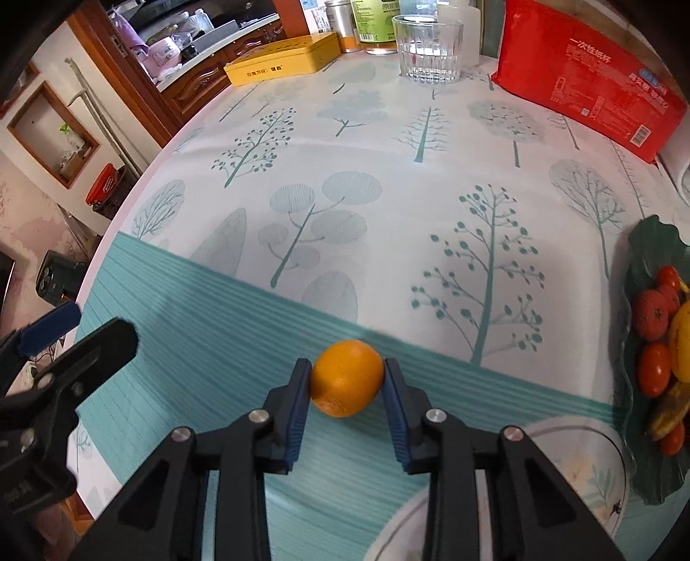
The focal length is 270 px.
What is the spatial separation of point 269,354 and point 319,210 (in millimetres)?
102

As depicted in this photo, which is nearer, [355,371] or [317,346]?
[355,371]

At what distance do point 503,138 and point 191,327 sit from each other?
0.304 meters

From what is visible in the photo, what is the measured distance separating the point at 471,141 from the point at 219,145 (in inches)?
10.50

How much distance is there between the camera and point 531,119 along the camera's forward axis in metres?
0.182

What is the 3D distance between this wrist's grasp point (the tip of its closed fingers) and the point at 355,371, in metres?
0.027

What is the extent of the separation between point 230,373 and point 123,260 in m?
0.212

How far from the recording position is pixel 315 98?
0.244m

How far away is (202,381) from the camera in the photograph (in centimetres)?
14.9

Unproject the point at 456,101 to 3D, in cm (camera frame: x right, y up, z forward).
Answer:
(11.7, 20.6, 20.4)

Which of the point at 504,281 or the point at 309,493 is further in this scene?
the point at 504,281

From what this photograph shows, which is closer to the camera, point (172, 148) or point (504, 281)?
point (504, 281)

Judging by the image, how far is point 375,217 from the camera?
0.166 m

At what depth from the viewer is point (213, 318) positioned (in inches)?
6.44

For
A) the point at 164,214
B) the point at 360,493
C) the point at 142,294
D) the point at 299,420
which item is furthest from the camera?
the point at 164,214

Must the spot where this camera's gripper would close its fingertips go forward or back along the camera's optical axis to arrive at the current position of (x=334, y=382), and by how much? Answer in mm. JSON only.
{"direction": "back", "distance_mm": 27}

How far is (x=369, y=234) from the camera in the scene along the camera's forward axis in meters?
0.162

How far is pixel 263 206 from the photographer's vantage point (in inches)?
7.46

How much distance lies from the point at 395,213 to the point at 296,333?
9.8 cm

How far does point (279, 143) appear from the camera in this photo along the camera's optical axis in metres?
0.219

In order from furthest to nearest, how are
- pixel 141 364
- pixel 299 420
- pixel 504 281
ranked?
pixel 141 364
pixel 504 281
pixel 299 420

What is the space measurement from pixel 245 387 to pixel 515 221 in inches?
8.05

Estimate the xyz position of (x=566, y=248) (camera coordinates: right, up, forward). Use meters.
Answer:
(0.153, 0.034, 0.133)

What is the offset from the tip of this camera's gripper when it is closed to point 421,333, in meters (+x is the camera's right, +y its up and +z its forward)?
(0.039, 0.017, 0.007)

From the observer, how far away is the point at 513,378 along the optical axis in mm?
117

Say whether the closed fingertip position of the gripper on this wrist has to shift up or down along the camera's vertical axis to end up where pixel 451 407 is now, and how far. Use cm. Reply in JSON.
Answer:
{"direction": "down", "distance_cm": 2.0}

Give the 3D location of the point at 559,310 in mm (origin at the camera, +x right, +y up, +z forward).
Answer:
(131, -8, 122)
